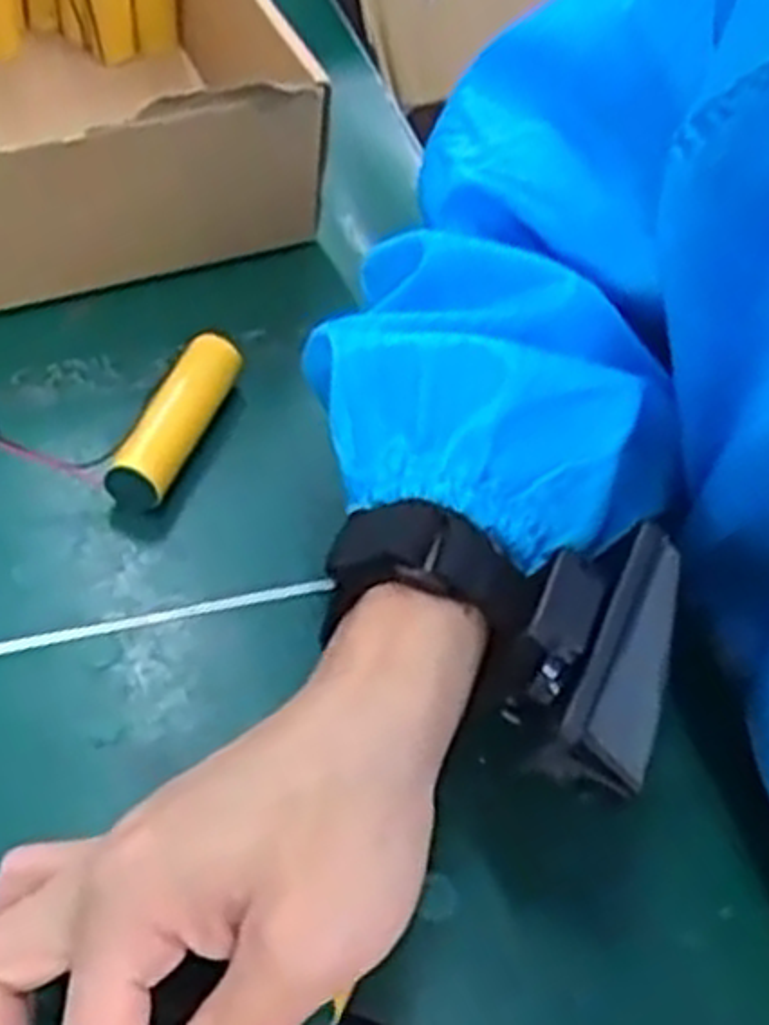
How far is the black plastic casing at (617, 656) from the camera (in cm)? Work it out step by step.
Edge pixels: (665, 533), (557, 779)
Actual size ≈ 6.8 cm
Apparent size = √((665 - 557)² + (779 - 533)²) = 269 px
Focal length ≈ 1280 px
Distance = focal length × actual size / apparent size = 1280 × 6.8 / 269 = 32.4 cm
